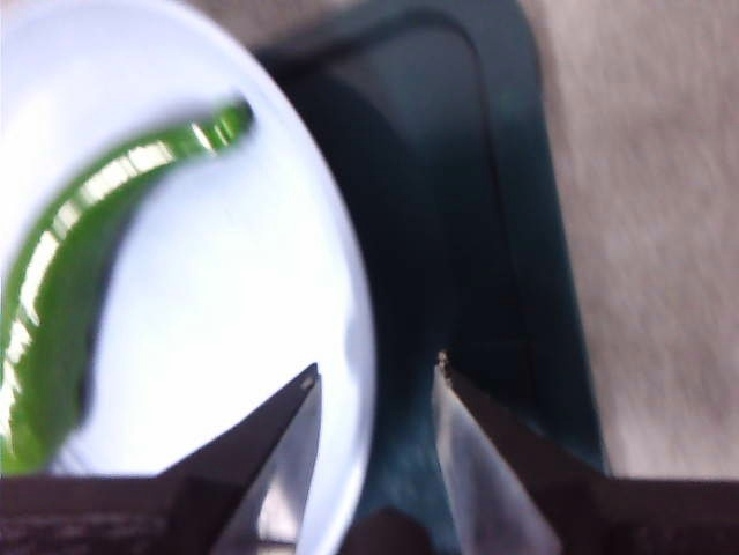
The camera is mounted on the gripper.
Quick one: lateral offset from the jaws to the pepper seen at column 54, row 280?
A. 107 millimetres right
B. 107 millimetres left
B.
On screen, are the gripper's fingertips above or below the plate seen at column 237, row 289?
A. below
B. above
A.
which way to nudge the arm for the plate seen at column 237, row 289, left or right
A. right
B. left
B.
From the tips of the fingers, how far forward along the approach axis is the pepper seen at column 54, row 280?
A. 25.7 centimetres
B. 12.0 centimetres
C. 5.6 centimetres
C.
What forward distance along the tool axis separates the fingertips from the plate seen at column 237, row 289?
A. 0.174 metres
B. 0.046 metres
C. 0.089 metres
B.
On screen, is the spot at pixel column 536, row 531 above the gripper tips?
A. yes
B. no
B.
